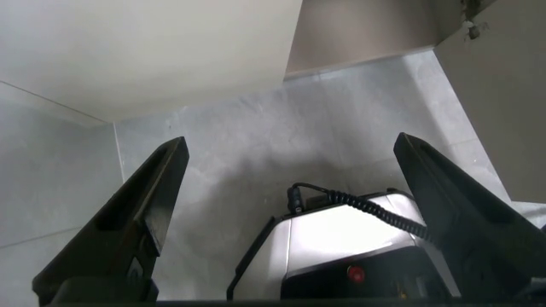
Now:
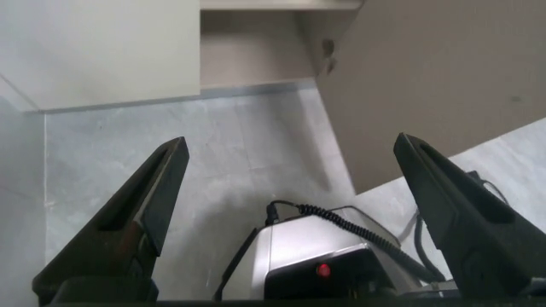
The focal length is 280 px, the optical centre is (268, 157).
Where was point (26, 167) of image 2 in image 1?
[104, 189]
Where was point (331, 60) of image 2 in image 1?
[476, 27]
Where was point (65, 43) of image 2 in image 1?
[121, 64]
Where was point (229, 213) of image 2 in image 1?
hidden
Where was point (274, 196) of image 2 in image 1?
hidden
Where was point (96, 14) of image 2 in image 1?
[157, 27]
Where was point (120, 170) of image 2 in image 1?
[197, 179]
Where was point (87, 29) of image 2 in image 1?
[146, 45]
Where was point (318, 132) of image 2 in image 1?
[428, 115]
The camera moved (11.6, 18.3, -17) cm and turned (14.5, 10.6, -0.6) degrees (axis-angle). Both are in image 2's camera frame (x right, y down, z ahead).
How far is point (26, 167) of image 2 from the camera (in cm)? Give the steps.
In image 1: (104, 189)
Lens distortion: small
Without the rotation = (104, 189) rotated by (-14.5, -10.6, 0.6) degrees = (8, 273)
Disparity in y = 273 - 167 = 106 px
Pixels from centre = 273 - 157 = 116 px
Depth = (focal length · move down - pixels from centre · move ahead) / disparity = (280 · 18.3 - 116 · (-17)) / 106 = (5124 - (-1972)) / 106 = 7096 / 106 = 66.9 cm
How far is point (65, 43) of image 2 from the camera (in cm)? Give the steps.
In image 1: (121, 64)
Lens distortion: small
Without the rotation = (121, 64) rotated by (-14.5, -10.6, 0.6) degrees = (58, 130)
Disparity in y = 130 - 43 = 87 px
Pixels from centre = 130 - 157 = -27 px
Depth = (focal length · move down - pixels from centre · move ahead) / disparity = (280 · 18.3 - (-27) · (-17)) / 87 = (5124 - 459) / 87 = 4665 / 87 = 53.6 cm
